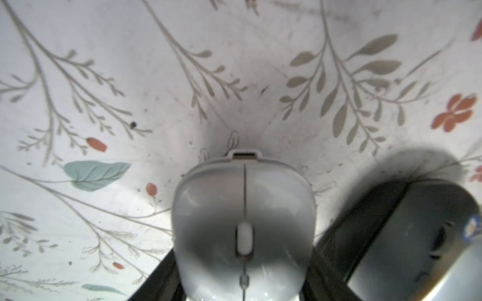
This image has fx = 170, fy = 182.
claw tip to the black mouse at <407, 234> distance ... 8.0 centimetres
